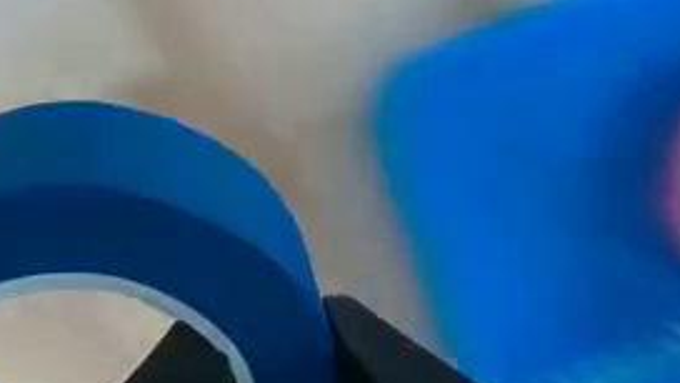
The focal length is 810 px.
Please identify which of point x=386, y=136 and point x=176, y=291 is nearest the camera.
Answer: point x=176, y=291
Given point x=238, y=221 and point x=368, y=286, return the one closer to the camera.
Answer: point x=238, y=221
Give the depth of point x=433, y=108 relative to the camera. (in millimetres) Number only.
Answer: 217
